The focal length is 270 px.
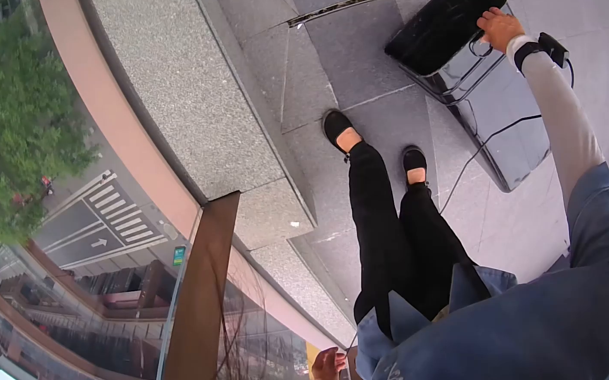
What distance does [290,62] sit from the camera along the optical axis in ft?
2.325

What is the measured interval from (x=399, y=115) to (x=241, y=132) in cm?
51.0

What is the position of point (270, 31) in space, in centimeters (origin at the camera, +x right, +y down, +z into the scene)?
(-9.9, -45.1, 65.6)

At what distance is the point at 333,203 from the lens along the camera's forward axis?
1012 mm

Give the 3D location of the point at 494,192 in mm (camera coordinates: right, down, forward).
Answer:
(937, 36, 1064)

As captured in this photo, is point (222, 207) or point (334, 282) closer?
point (222, 207)

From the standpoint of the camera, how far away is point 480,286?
0.390 m

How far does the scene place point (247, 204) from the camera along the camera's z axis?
2.490ft

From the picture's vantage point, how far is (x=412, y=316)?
399 millimetres

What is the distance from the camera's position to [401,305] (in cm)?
41.9

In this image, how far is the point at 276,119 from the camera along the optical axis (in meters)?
0.784

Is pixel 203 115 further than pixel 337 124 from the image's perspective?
No

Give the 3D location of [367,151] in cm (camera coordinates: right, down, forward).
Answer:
(19.0, -11.5, 78.0)

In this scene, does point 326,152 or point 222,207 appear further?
point 326,152

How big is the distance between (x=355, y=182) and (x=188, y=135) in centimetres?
46.1

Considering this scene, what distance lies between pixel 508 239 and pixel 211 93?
6.368ft

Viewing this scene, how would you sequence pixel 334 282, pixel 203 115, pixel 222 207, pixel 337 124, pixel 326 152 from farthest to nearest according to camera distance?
pixel 334 282 → pixel 326 152 → pixel 337 124 → pixel 222 207 → pixel 203 115

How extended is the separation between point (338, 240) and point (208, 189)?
64.0cm

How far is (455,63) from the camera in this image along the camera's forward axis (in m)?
0.429

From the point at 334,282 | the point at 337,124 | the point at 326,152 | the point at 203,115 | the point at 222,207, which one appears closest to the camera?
the point at 203,115

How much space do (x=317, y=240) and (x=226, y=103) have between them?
73.2 cm

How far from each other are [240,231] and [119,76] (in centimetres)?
58.1

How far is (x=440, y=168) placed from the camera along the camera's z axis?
3.134 ft
